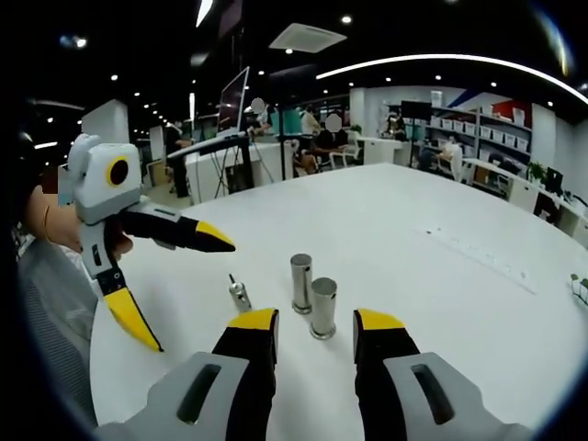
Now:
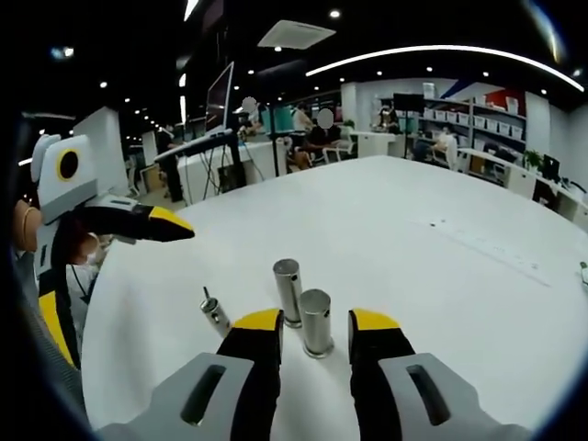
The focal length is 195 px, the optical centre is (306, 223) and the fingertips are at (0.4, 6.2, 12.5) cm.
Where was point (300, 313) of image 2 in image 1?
[309, 299]
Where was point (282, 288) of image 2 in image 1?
[296, 276]
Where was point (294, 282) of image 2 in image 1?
[307, 272]
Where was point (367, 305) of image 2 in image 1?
[373, 305]
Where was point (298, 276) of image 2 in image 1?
[310, 267]
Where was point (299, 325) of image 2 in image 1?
[308, 311]
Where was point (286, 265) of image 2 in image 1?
[300, 258]
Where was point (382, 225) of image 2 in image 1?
[385, 231]
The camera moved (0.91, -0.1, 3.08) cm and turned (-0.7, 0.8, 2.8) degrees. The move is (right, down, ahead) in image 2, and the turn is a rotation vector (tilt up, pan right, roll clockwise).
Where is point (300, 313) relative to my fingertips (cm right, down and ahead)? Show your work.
In image 1: (309, 299)
Lens distortion: too large to triangulate
Estimated depth ≈ 10.8 cm
Right of the camera ≈ -0.4 cm
Down from the camera ≈ 5.4 cm
From the fingertips = (right, down, depth) − fingertips = (-0.4, 5.4, 10.8) − (0.4, 6.2, 12.5) = (-0.8, -0.8, -1.7) cm
Between the fingers? yes
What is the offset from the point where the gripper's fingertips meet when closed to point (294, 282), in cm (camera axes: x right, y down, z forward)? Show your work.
In image 1: (307, 272)
Lens distortion: small
With the camera's turn undone = (307, 272) rotated by (0.7, -0.8, -2.8) degrees = (307, 269)
Parallax in x = 307 − 294 = 13 px
Pixels from centre = 307 − 306 = 1 px
Depth = (focal length × move right − pixels from centre × move ahead) ÷ parallax = (195 × 0.91 − 1 × 3.08) ÷ 13 = (177.45 − 3.08) ÷ 13 = 174.37 ÷ 13 = 13.4 cm
Right of the camera = (x − centre x) × depth ÷ focal length = (294 − 306) × 13.4 ÷ 195 = -0.8 cm
Down from the camera = (y − centre y) × depth ÷ focal length = (282 − 223) × 13.4 ÷ 195 = 4.1 cm
From the fingertips = (right, down, depth) − fingertips = (-0.8, 4.1, 13.4) − (0.4, 6.2, 12.5) = (-1.2, -2.1, 0.9) cm
Between the fingers? no
